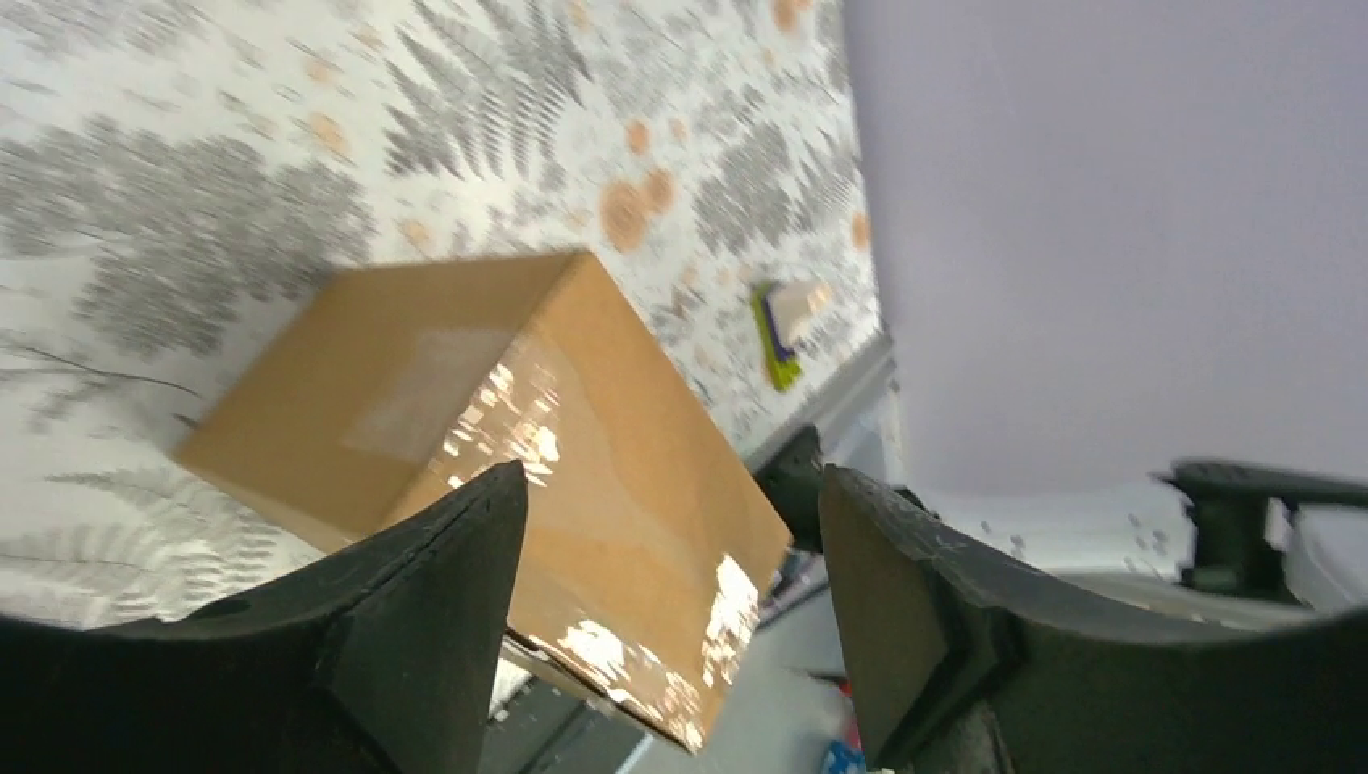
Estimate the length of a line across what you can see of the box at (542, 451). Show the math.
Physical size ≈ 23.8 cm
Endpoints: (303, 313), (767, 581)
Size in the image = √((767 − 303)² + (581 − 313)²) = 536 px
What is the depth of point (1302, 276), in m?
0.58
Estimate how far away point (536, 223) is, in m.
0.41
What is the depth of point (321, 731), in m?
0.06
